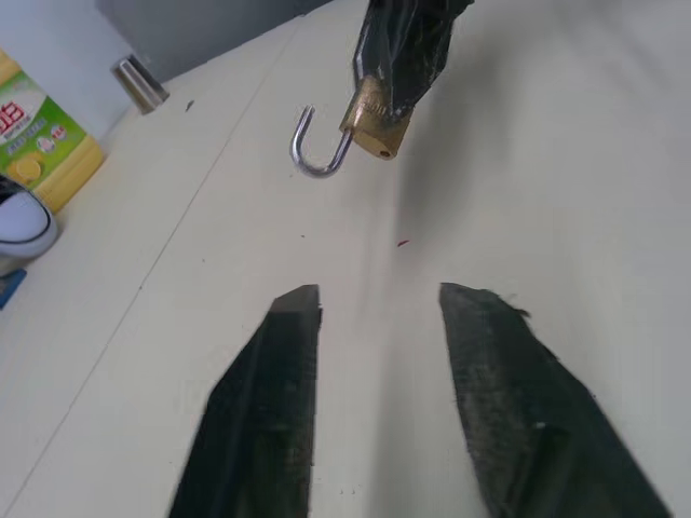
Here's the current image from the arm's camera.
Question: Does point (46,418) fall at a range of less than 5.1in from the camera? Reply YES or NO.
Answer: NO

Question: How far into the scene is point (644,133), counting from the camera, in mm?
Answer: 189mm

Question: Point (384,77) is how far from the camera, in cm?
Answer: 14.5cm

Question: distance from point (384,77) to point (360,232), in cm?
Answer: 10.7cm

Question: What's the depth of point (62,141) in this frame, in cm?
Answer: 52.6cm

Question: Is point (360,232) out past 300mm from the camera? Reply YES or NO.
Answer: NO

